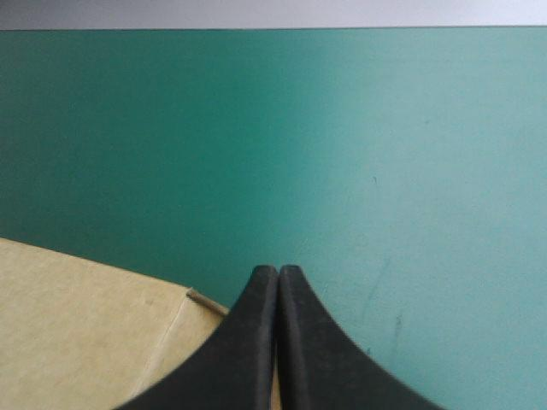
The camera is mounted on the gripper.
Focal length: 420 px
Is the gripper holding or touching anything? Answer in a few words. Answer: It doesn't appear to hold anything.
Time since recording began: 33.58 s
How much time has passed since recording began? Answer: 33.58 s
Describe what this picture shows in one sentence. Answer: Dark gripper fingers point up from the bottom edge in front of a teal-green surface, with a tan cardboard-like object at the lower left and a pale strip along the top.
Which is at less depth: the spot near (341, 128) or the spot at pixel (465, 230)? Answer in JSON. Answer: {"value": "spot at pixel (465, 230)"}
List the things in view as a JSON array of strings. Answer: ["tan cardboard-like object", "teal-green surface", "pale strip along the top", "dark gripper fingers"]
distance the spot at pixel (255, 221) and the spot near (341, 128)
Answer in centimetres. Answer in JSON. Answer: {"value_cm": 14.6}
